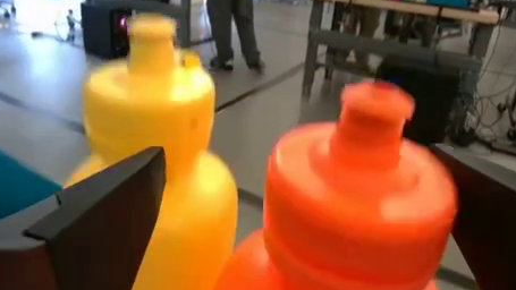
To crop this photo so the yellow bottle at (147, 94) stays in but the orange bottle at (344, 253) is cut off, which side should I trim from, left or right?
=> Right.
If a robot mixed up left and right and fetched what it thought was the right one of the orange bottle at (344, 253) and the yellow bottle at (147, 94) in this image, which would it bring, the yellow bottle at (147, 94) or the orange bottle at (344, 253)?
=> The yellow bottle.
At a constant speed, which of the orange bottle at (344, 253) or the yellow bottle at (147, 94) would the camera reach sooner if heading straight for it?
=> The orange bottle.
